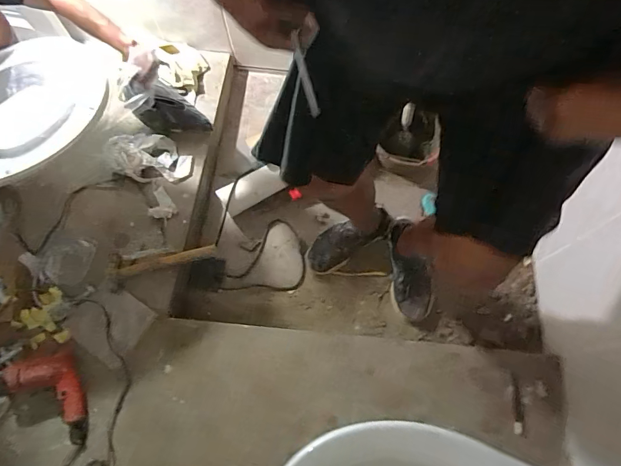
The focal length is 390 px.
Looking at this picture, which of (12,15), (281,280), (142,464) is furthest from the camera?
(12,15)

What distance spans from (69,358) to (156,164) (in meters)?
0.59

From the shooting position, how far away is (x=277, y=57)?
1.51 metres

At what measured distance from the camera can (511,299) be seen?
1.08 m

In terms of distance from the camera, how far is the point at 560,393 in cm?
91.8

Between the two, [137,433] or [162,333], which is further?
[162,333]

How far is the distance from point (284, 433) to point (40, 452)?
565mm

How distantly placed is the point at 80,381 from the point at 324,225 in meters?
0.76

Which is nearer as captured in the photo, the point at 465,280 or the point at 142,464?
the point at 142,464

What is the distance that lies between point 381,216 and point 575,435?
26.65 inches

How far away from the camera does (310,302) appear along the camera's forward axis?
1.11m

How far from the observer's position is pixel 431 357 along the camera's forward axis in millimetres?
1026

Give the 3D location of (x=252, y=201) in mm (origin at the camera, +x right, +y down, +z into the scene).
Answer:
(-178, -97, 1206)

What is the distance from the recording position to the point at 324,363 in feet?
3.39

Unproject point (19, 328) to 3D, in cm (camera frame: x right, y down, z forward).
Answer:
(-76.7, 25.0, 103.2)

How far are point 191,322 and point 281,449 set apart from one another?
38.8cm

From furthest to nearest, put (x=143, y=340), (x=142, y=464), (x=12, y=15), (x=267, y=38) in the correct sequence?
(x=12, y=15) → (x=143, y=340) → (x=142, y=464) → (x=267, y=38)

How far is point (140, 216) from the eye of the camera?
1141 mm

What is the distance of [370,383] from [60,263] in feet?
2.99

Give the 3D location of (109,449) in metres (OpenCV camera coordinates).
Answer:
(-0.478, 0.513, 0.931)

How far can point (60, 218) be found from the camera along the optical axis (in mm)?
1160

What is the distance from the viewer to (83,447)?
935 mm

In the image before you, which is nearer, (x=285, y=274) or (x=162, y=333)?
(x=162, y=333)
